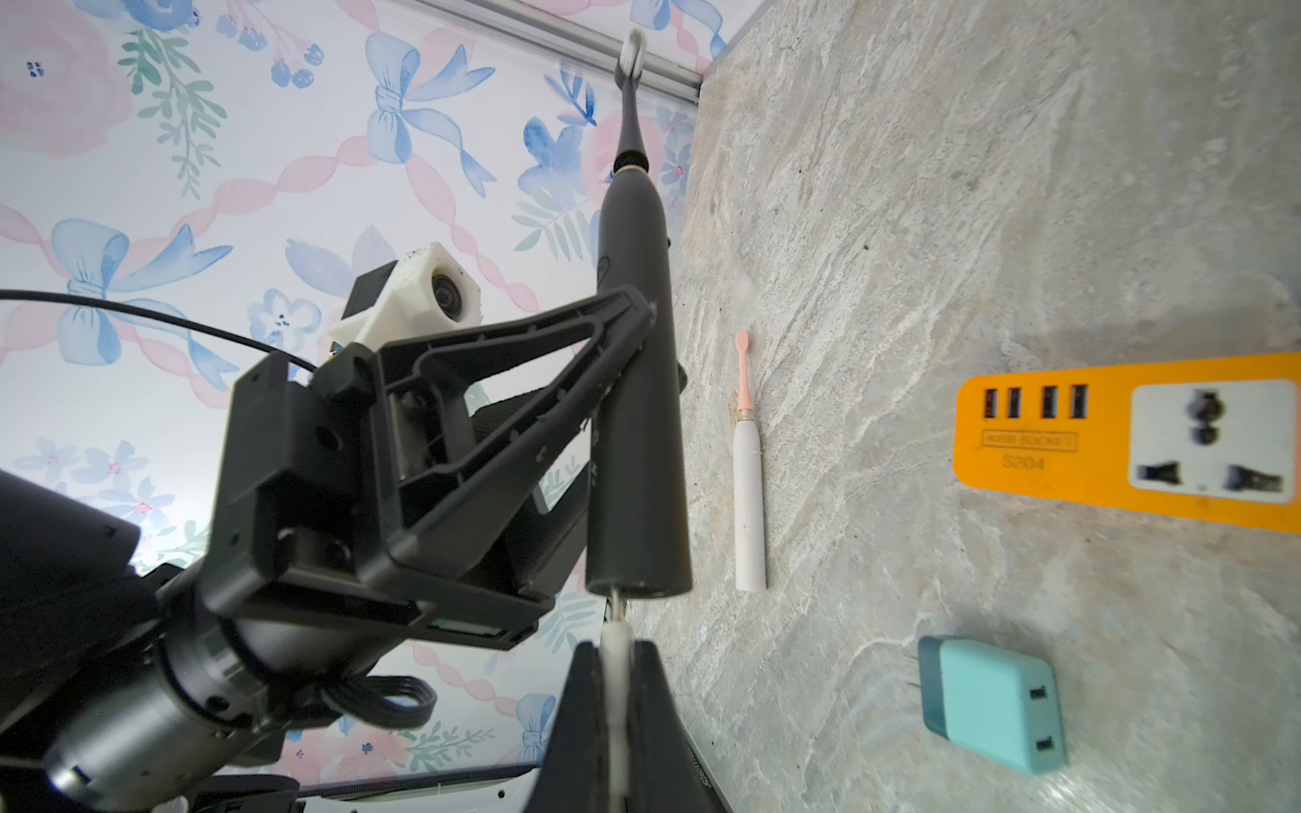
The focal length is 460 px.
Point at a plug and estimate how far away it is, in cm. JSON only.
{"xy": [991, 709], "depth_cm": 19.5}
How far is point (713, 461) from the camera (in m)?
0.482
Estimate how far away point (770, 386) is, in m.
0.404
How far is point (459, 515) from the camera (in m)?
0.099
